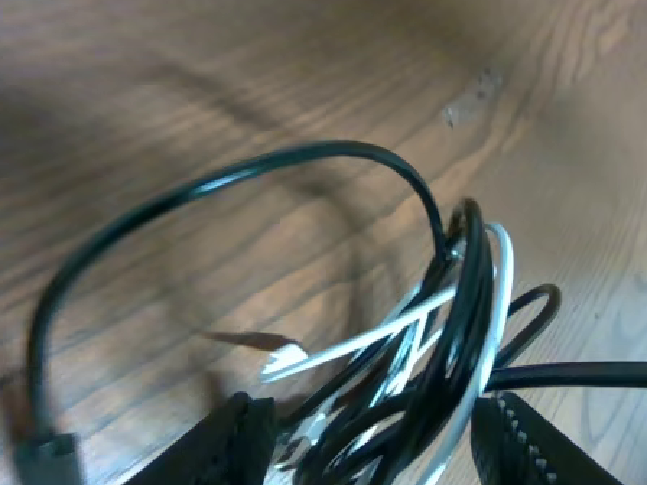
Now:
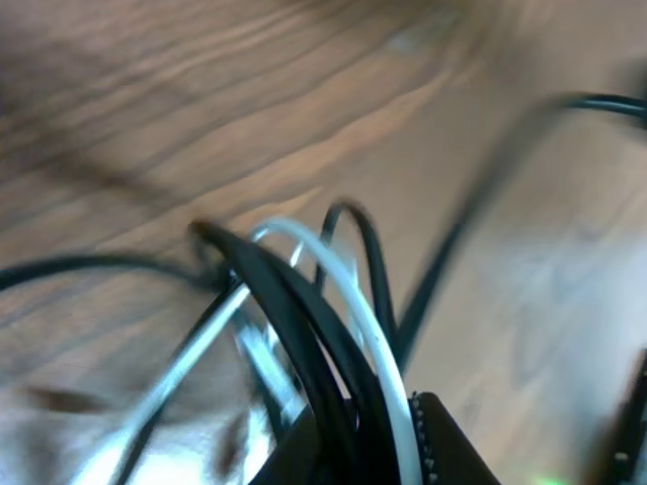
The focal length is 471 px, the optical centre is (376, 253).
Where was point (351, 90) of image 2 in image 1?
[411, 162]
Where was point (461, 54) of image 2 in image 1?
[509, 116]
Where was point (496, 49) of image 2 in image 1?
[540, 108]
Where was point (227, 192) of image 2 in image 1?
[302, 275]
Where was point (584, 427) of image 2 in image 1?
out of view
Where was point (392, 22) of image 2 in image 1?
[443, 93]
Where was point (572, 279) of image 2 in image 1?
[633, 331]
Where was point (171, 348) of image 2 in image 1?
hidden
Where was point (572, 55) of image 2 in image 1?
[612, 106]
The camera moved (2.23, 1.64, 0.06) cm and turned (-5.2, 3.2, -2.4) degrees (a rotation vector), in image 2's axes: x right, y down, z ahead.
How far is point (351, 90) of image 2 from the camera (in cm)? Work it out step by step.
Same point in image 1: (411, 162)
Lens distortion: small
Without the rotation = (411, 162) rotated by (5.2, -3.2, 2.4) degrees = (390, 118)
Parallax in x = 390 − 351 = 39 px
Pixels from centre = 390 − 376 = 14 px
Depth = (focal length × move right − pixels from centre × move ahead) ÷ parallax = (471 × 2.23 − 14 × 0.06) ÷ 39 = (1050.33 − 0.84) ÷ 39 = 1049.49 ÷ 39 = 26.9 cm
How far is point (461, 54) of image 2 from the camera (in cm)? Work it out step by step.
Same point in image 1: (509, 116)
Lens distortion: small
Without the rotation = (509, 116) rotated by (5.2, -3.2, 2.4) degrees = (491, 76)
Parallax in x = 491 − 461 = 30 px
Pixels from centre = 491 − 376 = 115 px
Depth = (focal length × move right − pixels from centre × move ahead) ÷ parallax = (471 × 2.23 − 115 × 0.06) ÷ 30 = (1050.33 − 6.9) ÷ 30 = 1043.43 ÷ 30 = 34.8 cm
